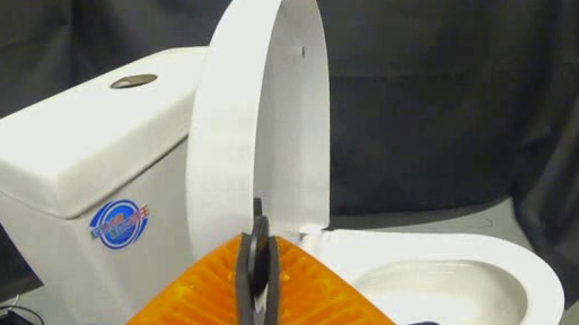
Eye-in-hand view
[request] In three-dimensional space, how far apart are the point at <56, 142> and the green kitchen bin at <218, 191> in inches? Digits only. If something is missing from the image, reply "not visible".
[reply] not visible
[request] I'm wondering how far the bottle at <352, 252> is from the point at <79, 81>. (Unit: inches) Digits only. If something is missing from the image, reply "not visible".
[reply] not visible
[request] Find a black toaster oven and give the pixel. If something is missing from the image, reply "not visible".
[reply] not visible
